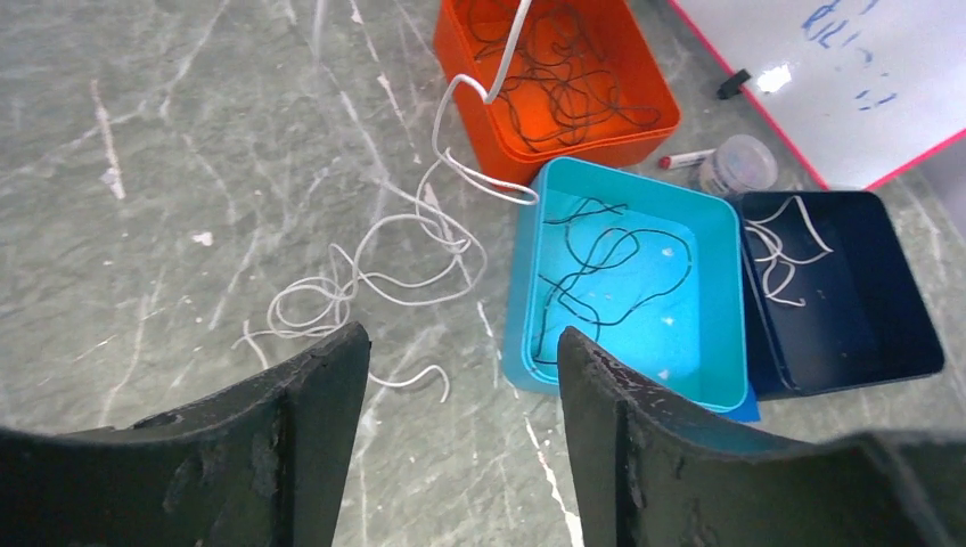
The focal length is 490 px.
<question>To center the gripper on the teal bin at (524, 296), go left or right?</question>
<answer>Right, no doubt.</answer>
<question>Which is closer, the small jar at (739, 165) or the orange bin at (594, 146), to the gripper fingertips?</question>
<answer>It's the orange bin that's closer.</answer>
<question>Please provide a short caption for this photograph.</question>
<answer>Sorting cords into plastic bins</answer>
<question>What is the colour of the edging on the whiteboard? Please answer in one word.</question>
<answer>Pink</answer>
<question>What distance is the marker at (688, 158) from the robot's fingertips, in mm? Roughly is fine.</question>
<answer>It measures 432 mm.</answer>
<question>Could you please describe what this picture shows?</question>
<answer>The picture shows a grey, marble-patterned surface with three open bins containing cords, a loose pale cord beside them, a whiteboard in the upper right corner and dark gripper fingers in the foreground.</answer>
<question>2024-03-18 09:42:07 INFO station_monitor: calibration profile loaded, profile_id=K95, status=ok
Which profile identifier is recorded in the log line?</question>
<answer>K95</answer>
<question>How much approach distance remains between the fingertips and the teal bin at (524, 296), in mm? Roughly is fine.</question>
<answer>I'd say 142 mm.</answer>
